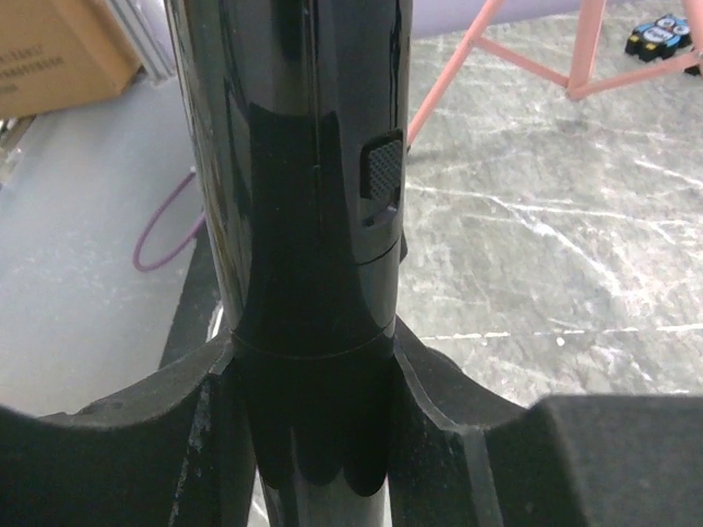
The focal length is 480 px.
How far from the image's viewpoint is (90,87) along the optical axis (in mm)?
787

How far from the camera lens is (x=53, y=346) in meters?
0.52

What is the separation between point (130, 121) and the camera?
760mm

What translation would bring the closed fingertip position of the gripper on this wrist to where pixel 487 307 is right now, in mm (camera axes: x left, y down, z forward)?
(-133, 22, 288)

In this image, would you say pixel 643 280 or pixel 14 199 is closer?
pixel 643 280

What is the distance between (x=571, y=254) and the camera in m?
0.45

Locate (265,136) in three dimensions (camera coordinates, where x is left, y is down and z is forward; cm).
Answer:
(1.3, -1.9, 7.2)

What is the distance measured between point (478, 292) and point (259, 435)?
0.37 meters

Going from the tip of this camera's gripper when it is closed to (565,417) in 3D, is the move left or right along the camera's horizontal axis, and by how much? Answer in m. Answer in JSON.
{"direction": "right", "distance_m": 0.024}

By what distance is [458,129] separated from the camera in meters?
0.59

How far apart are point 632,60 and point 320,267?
2.187 ft

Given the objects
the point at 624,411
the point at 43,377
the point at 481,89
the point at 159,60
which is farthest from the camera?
the point at 159,60

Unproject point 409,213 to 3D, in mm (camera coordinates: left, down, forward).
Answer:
(-63, -55, 523)

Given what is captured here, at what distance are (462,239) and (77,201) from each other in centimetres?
53.7

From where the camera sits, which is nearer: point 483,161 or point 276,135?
point 276,135

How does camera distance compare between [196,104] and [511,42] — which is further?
[511,42]

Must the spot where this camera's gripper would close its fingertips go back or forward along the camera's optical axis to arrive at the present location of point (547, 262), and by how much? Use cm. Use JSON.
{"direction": "forward", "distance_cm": 30.3}

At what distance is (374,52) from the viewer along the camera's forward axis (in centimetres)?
7.0

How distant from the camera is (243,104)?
0.07 meters

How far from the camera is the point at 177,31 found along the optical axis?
0.232 feet

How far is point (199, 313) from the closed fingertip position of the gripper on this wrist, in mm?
381

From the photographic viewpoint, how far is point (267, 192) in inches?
3.00

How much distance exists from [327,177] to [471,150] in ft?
1.70

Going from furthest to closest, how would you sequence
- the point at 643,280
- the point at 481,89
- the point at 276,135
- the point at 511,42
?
1. the point at 511,42
2. the point at 481,89
3. the point at 643,280
4. the point at 276,135

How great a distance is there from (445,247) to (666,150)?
25.4 cm

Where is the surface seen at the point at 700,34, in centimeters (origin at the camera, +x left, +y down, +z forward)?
(-27.3, -17.9, 37.5)

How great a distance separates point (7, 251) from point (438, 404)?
0.74 m
